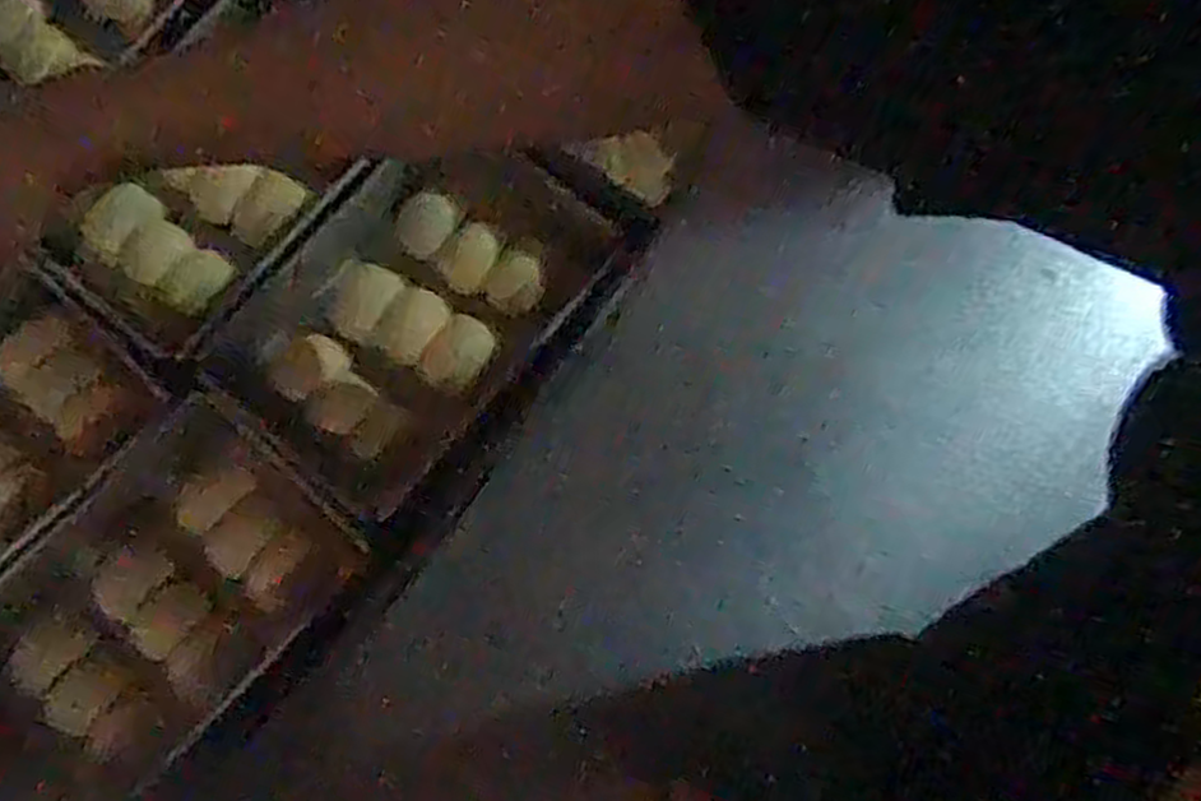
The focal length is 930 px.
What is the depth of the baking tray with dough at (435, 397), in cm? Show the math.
Edges: (647, 216), (353, 522)
Real size ≈ 23.3 cm
Size in the image = √((647 − 353)² + (522 − 216)²) = 424 px
Depth = focal length × real size / size in the image = 930 × 23.3 / 424 = 51.1 cm
